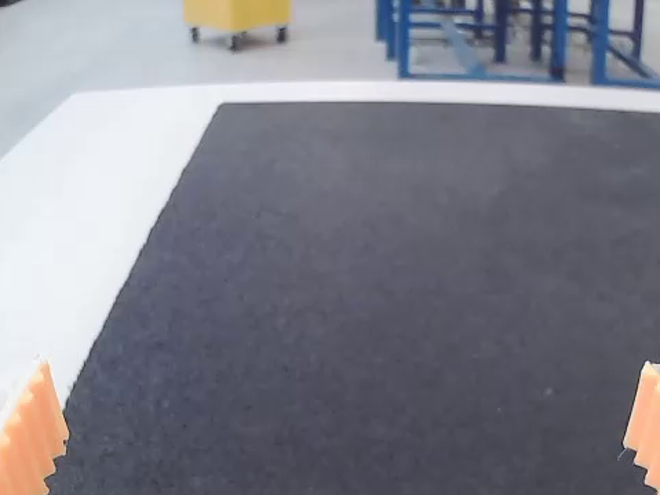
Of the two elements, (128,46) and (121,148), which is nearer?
(121,148)

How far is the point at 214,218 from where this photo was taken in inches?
25.50

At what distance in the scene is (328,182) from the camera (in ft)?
2.351

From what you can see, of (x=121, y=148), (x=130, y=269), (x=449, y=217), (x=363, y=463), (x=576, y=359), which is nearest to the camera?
(x=363, y=463)

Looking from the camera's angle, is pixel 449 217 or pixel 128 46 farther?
pixel 128 46

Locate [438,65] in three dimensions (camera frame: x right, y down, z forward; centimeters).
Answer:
(56.5, -95.3, 386.1)

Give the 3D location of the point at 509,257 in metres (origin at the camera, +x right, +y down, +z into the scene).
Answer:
(0.139, 0.007, 0.582)

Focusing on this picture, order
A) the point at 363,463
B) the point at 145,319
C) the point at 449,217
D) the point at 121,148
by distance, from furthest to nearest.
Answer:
the point at 121,148 → the point at 449,217 → the point at 145,319 → the point at 363,463

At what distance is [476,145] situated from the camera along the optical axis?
2.646ft

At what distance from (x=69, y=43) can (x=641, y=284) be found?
5.128 m

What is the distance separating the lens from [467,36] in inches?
180.77

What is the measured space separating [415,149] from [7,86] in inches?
156.89

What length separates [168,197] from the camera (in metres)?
0.692

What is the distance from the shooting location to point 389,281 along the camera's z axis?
0.549 m

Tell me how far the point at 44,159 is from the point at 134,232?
0.251 meters

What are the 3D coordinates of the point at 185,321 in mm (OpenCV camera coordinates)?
(-97, 50, 502)

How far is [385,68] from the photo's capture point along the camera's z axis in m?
4.085

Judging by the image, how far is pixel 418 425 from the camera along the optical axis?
0.409 meters

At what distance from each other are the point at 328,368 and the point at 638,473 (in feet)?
0.645

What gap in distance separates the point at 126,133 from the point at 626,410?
25.89 inches

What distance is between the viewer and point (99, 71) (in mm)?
4220

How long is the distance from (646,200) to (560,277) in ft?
0.650

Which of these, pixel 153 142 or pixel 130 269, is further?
pixel 153 142
